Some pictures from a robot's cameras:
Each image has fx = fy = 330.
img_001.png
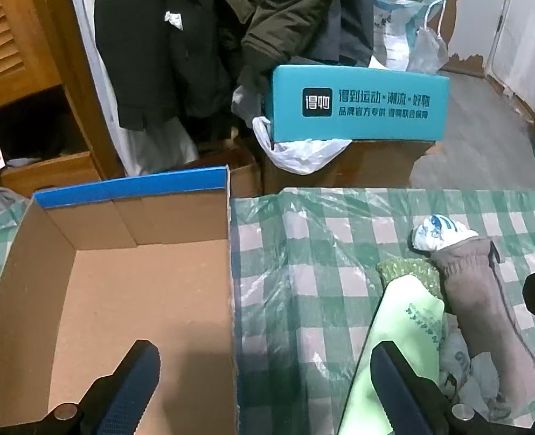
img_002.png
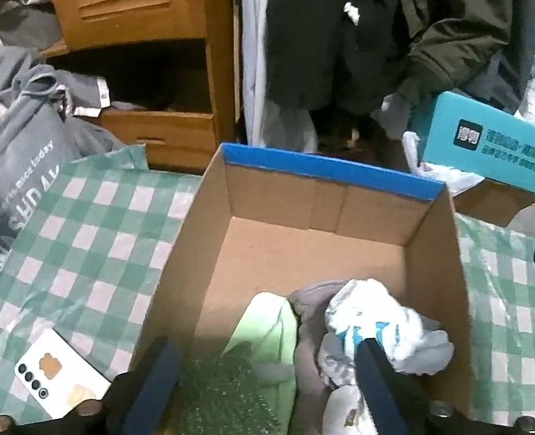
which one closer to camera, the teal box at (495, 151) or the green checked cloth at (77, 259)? The green checked cloth.
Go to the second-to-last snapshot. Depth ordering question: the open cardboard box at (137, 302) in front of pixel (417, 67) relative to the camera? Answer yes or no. Yes.
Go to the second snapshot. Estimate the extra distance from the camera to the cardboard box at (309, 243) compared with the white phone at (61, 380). Approximately 11.2 centimetres.
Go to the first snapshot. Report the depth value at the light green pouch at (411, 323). Approximately 29.0 centimetres.
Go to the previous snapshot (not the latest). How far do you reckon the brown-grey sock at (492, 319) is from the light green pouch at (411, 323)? Approximately 10.0 centimetres.
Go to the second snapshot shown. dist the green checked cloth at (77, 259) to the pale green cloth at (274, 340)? Approximately 26.5 centimetres.
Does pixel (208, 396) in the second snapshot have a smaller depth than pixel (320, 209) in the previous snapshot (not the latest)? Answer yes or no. Yes.
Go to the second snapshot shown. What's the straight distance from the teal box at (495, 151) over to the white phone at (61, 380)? Approximately 74.4 centimetres.
